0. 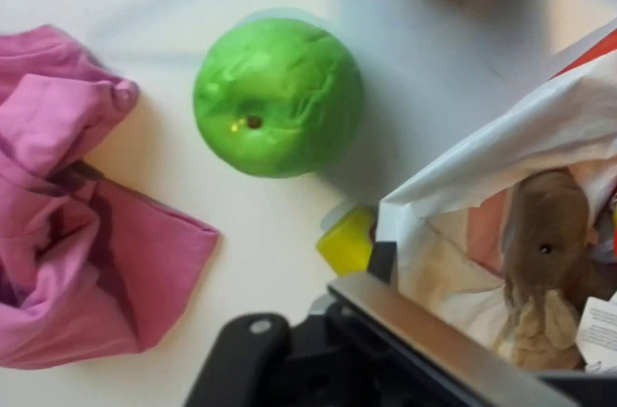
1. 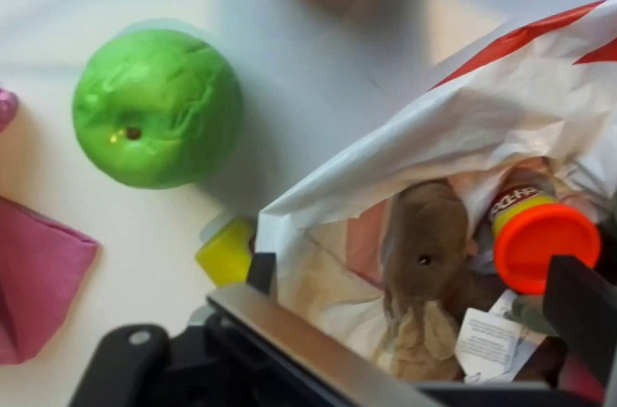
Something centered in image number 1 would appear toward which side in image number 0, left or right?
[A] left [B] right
B
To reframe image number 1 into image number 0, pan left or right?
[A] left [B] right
A
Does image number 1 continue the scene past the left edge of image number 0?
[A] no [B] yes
A
